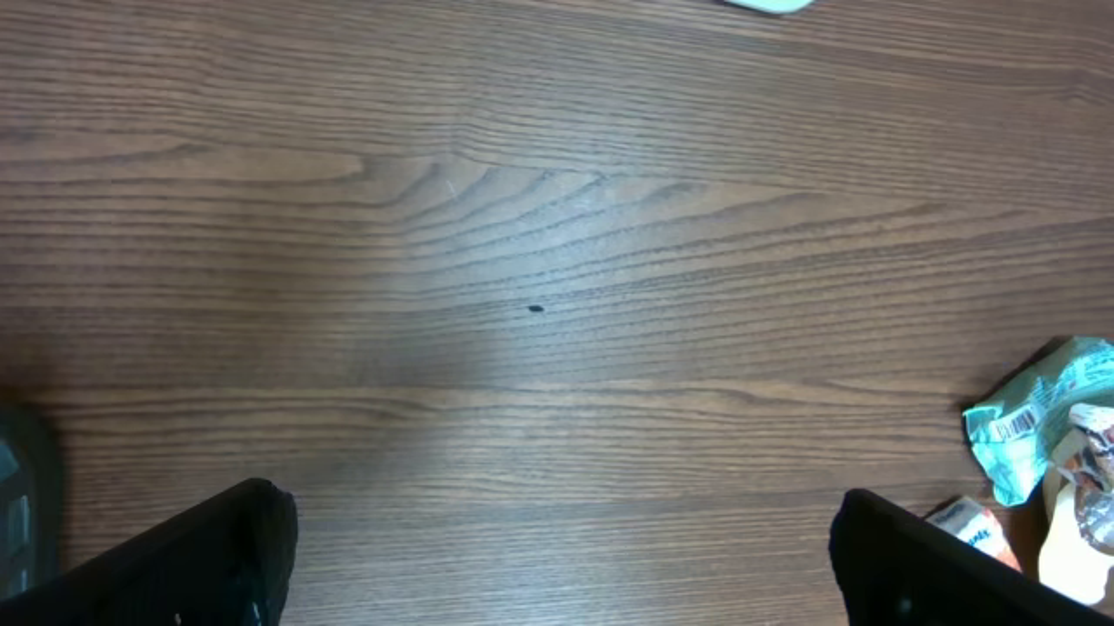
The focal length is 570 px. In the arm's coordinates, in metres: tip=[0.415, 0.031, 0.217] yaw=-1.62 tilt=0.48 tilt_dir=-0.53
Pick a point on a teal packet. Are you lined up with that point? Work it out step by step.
Teal packet: at (1019, 425)
Going straight down, the gripper lands at: (463, 360)
Error right in the image ≈ 0.367 m
Error up in the image ≈ -0.048 m
Image right, in the arm's axes = (cos(yaw), sin(yaw)) = (cos(-1.62), sin(-1.62)) = (-0.049, -0.999)
Image up, in the arm's axes = (-sin(yaw), cos(yaw)) = (0.999, -0.049)
Move = error right · image right + error up · image up = 0.367 · (-0.049, -0.999) + (-0.048) · (0.999, -0.049) = (-0.066, -0.364) m
Target = tip + move = (0.415, 0.031) + (-0.066, -0.364) = (0.349, -0.333) m
Distance to move = √((-0.066)² + (-0.364)²) = 0.370 m
Lined up (within 0.02 m)? 0.370 ≥ 0.02, so no
